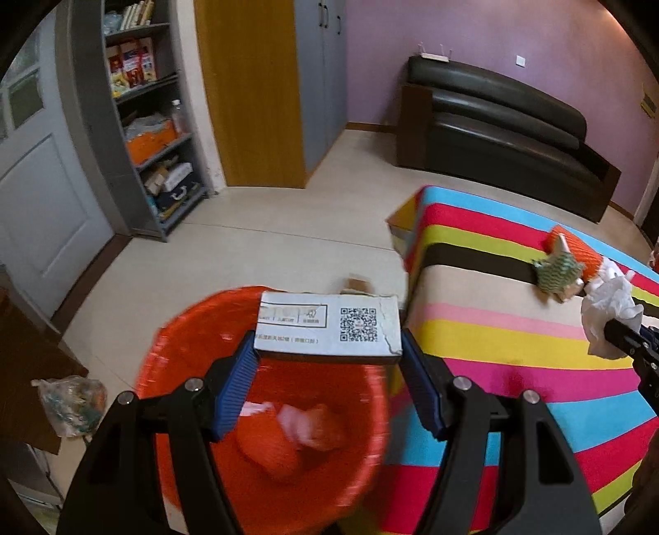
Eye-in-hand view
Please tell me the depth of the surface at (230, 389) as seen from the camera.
It's 7.4 centimetres away.
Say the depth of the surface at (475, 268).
That's 29.9 centimetres.
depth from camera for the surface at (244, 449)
That's 30.4 centimetres.
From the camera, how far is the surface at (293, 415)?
I'd say 35.0 centimetres.
